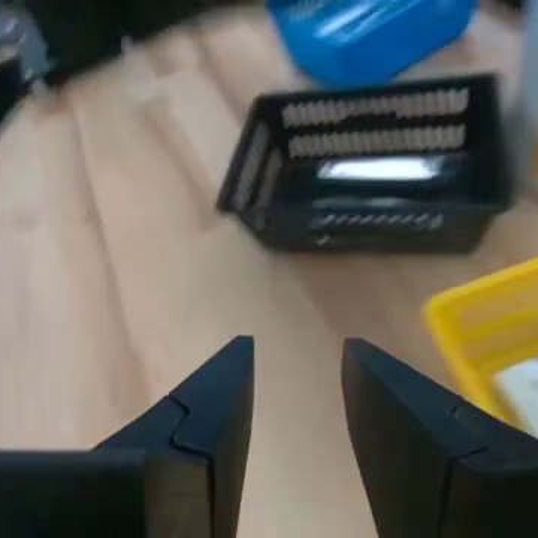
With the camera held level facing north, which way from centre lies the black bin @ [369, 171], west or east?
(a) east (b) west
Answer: a
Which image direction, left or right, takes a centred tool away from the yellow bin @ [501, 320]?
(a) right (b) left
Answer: b
